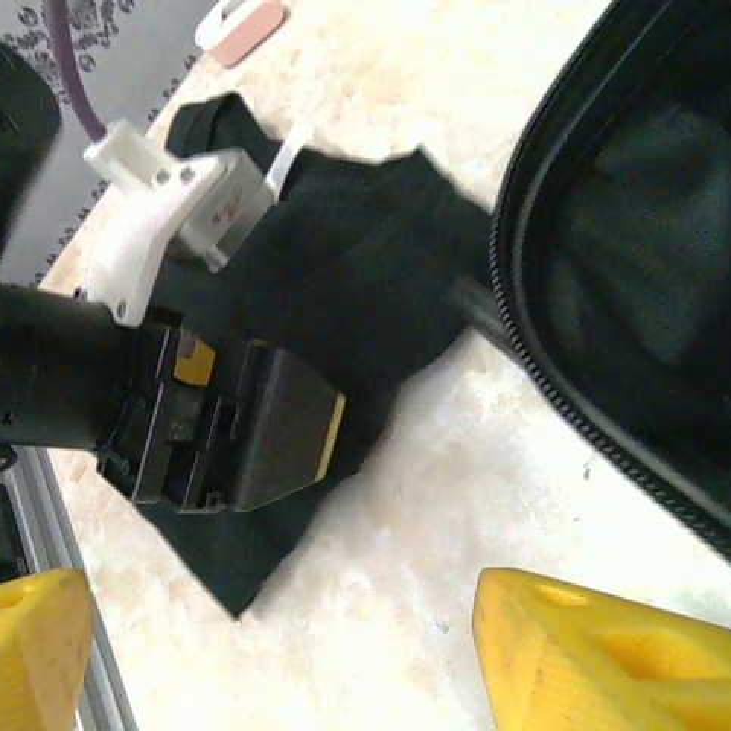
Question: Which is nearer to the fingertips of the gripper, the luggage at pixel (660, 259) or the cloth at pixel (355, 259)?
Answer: luggage

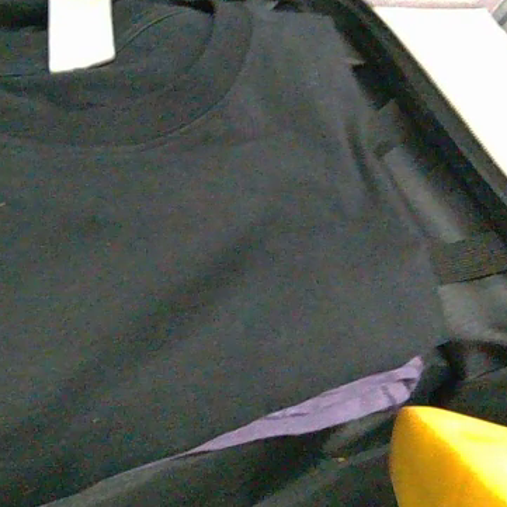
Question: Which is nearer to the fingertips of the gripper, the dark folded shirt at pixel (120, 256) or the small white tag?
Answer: dark folded shirt

